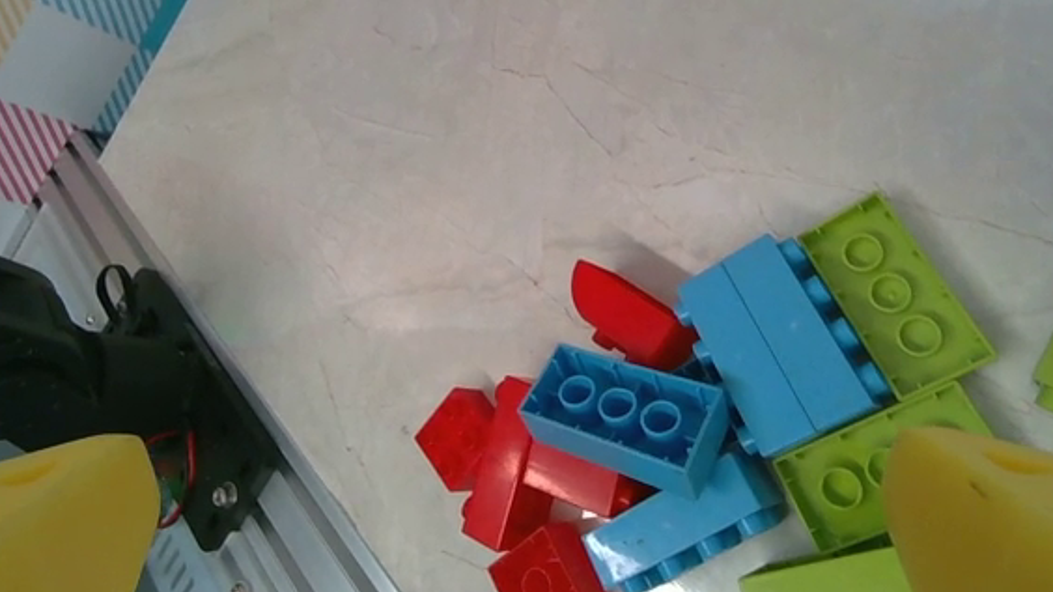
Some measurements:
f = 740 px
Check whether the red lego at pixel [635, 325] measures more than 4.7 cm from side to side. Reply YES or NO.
NO

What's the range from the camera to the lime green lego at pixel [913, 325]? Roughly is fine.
Relative to the camera, the lime green lego at pixel [913, 325] sits at a depth of 24 cm.

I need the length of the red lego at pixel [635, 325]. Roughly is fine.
The object referred to as the red lego at pixel [635, 325] is roughly 5 cm long.

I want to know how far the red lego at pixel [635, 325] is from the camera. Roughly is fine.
The distance from the camera to the red lego at pixel [635, 325] is 27 cm.

